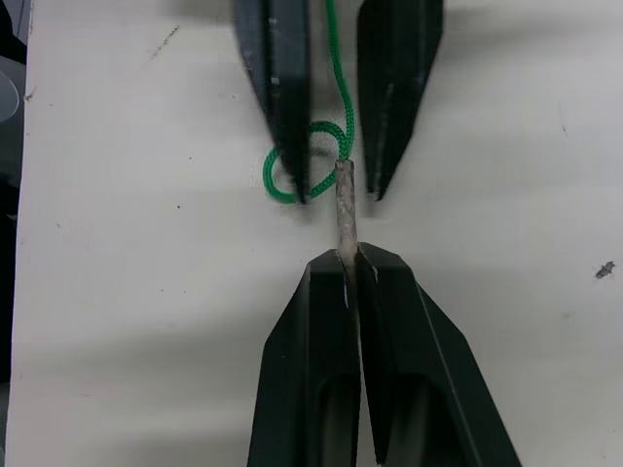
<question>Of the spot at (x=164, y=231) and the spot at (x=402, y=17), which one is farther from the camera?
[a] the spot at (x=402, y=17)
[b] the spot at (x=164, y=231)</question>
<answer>[b]</answer>
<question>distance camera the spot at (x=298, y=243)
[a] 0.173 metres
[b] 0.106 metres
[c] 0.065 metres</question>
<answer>[b]</answer>
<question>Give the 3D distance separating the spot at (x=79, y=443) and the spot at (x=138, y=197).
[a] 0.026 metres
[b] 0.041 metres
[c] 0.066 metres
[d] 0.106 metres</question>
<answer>[c]</answer>
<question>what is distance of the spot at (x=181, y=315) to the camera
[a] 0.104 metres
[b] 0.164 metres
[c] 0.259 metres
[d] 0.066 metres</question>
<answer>[a]</answer>
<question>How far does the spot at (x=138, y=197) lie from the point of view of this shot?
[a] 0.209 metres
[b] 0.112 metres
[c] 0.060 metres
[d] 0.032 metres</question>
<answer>[b]</answer>
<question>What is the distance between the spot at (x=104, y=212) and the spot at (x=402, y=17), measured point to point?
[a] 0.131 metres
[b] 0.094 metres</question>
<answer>[b]</answer>
